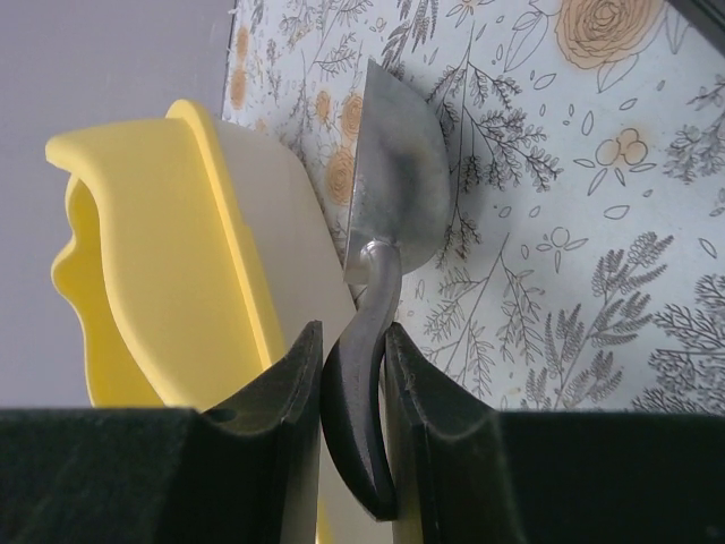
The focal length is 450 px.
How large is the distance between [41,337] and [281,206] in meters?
0.469

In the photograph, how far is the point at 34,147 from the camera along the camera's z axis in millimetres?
438

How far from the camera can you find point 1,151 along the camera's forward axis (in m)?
0.425

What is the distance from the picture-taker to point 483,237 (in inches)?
8.53

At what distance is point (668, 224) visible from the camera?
0.153 meters

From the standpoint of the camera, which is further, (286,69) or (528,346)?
(286,69)

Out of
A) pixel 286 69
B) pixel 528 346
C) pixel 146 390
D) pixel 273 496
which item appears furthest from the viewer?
pixel 146 390

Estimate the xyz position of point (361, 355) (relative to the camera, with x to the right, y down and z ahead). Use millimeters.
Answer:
(0, 22, 126)

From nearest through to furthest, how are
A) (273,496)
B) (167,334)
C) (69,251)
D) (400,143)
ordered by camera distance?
1. (273,496)
2. (400,143)
3. (167,334)
4. (69,251)

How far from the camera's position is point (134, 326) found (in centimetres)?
22.2

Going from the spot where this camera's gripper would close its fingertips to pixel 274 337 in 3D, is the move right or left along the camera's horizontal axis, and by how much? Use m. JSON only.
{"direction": "left", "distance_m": 0.044}

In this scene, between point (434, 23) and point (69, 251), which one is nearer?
point (434, 23)

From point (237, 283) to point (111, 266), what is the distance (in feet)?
0.211

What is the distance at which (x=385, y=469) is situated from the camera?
0.105 metres

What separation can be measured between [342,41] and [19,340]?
0.543m

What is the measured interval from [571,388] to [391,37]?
0.210m

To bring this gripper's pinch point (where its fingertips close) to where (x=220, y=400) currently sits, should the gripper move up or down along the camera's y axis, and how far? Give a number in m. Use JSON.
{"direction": "down", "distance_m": 0.043}

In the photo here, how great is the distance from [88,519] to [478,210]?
207 mm

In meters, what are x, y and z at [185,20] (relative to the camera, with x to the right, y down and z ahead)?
(-0.177, -0.255, 0.439)

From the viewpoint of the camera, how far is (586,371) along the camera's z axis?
181mm

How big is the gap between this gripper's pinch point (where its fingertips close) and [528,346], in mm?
94

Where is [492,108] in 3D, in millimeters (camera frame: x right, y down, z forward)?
(60, -78, 205)

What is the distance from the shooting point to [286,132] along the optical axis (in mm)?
364

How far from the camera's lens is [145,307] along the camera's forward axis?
22.6cm

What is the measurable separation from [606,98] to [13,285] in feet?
1.984

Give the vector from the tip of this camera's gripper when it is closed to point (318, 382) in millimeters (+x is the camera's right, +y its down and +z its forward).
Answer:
(-9, 6, -42)

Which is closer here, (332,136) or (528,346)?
(528,346)
